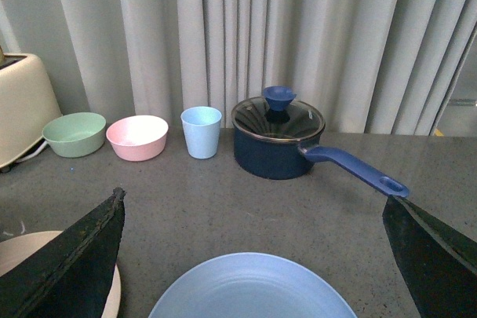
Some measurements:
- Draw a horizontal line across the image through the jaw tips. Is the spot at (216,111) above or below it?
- Above.
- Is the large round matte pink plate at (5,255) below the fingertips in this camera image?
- Yes.
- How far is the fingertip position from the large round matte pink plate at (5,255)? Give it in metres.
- 0.418 m.
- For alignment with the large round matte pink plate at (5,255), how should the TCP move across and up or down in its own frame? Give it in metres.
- 0.282 m left, 0.252 m down.
